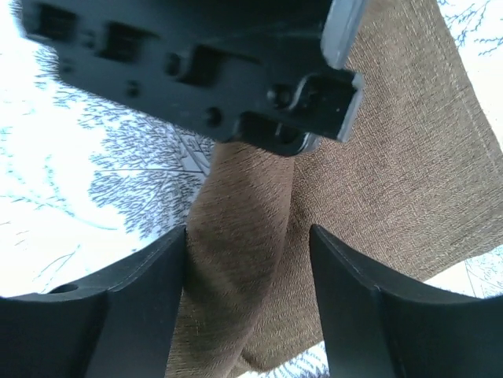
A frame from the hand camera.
Depth-wise, along the approach, the cloth at (409, 193) lies in front of the fingers by 2.5 centimetres.
To bring the tool in line with the cloth at (409, 193), nudge it right.
